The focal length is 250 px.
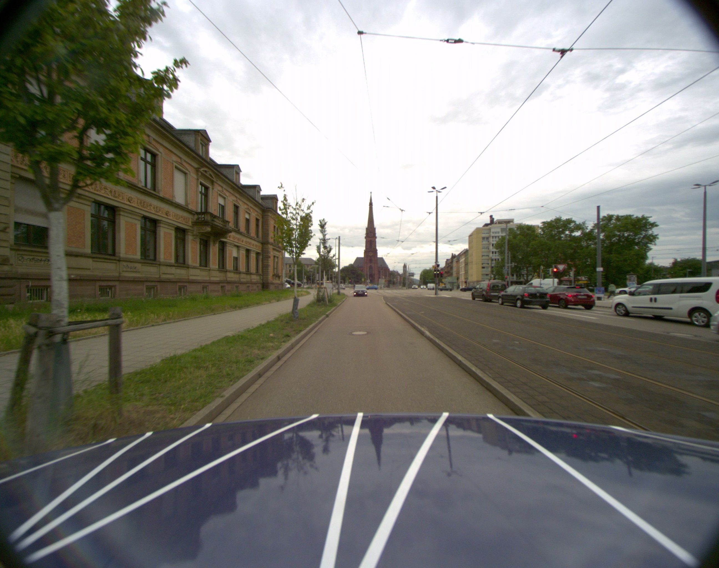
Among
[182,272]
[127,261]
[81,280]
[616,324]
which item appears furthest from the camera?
[182,272]

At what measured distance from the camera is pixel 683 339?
731 cm

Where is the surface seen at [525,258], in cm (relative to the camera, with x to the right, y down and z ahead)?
(4614, -804, 7087)

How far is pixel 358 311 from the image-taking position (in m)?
15.2

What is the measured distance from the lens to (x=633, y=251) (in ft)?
179

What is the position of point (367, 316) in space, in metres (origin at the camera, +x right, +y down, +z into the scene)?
(0.33, 1.50, 12.65)

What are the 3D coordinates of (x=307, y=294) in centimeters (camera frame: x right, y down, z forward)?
(-654, 93, 3078)

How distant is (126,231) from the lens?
13.7 metres

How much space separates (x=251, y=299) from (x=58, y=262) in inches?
363

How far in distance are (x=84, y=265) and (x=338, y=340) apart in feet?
42.2

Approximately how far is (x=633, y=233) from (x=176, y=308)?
3269 inches

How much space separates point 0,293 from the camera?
8.35m

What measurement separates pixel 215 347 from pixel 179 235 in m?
16.5

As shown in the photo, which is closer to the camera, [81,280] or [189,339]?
[189,339]

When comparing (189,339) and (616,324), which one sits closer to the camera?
(189,339)

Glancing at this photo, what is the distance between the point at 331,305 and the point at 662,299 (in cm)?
1578

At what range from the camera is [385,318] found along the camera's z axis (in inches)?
474

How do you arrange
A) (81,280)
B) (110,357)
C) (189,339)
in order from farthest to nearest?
(81,280)
(189,339)
(110,357)

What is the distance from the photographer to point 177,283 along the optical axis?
56.6 feet

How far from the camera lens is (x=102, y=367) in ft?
7.91

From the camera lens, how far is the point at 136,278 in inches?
559

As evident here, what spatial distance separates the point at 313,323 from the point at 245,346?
12.4 ft

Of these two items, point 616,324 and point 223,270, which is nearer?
point 616,324
